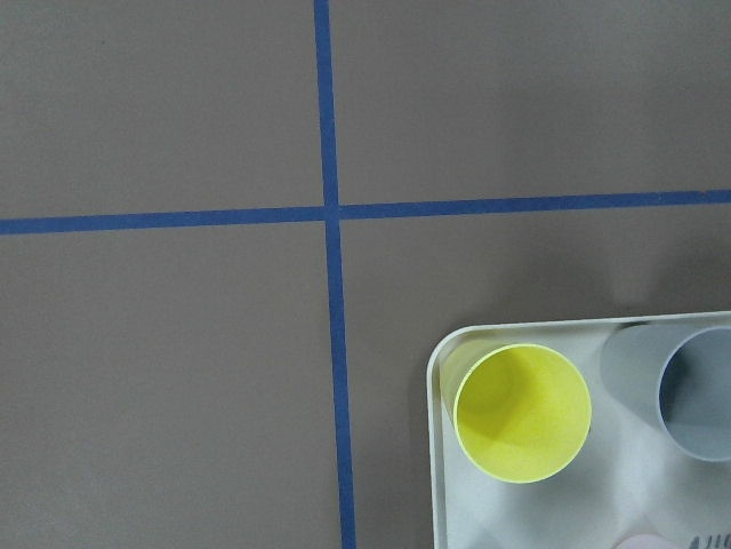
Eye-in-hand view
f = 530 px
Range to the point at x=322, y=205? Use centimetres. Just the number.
36.0

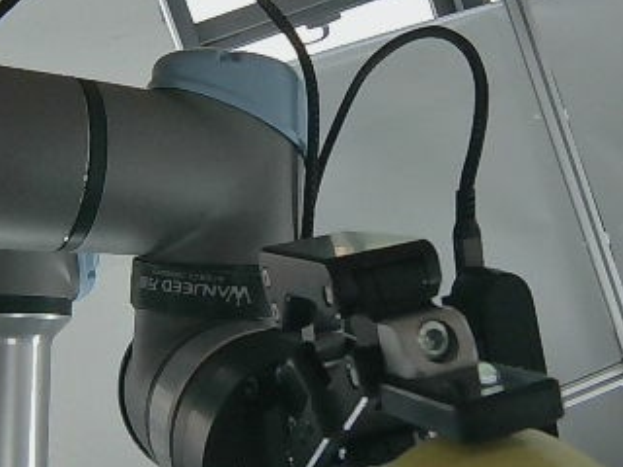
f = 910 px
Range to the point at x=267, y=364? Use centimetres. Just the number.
30.2

